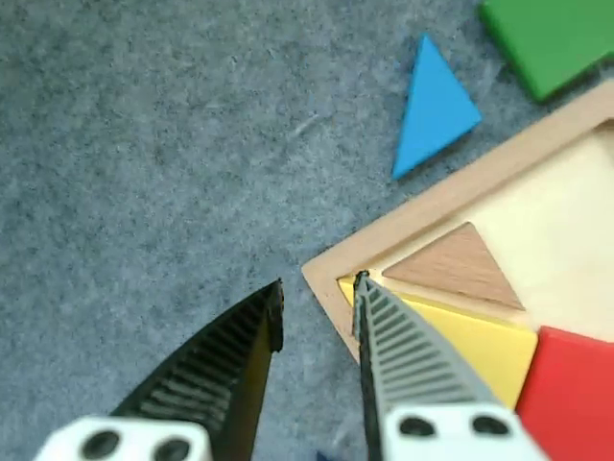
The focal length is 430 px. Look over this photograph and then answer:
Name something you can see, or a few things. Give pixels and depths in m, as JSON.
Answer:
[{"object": "yellow triangle", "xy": [470, 347], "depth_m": 0.150}, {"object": "tray", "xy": [436, 212], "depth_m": 0.146}, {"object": "grey bench", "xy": [145, 144], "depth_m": 0.170}]

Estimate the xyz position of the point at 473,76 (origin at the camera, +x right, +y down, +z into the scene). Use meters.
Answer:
(0.056, -0.052, 0.146)

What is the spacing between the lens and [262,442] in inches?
7.04

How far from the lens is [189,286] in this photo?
174 millimetres

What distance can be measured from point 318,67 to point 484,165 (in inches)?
2.62

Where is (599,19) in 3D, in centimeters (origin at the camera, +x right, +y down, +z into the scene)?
(8.8, -6.3, 12.9)

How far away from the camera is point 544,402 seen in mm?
148

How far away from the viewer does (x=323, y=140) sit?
15.8cm

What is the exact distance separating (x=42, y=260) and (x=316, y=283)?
0.119 m

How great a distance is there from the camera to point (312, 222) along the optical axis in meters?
0.163

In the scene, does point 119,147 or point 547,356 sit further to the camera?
point 119,147

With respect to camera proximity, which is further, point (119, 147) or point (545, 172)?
point (119, 147)

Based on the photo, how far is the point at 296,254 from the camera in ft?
0.544

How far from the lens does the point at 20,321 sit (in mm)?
191

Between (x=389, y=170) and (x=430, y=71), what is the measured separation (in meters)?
0.035

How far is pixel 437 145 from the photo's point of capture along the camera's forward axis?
0.143 meters

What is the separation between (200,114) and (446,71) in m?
0.089
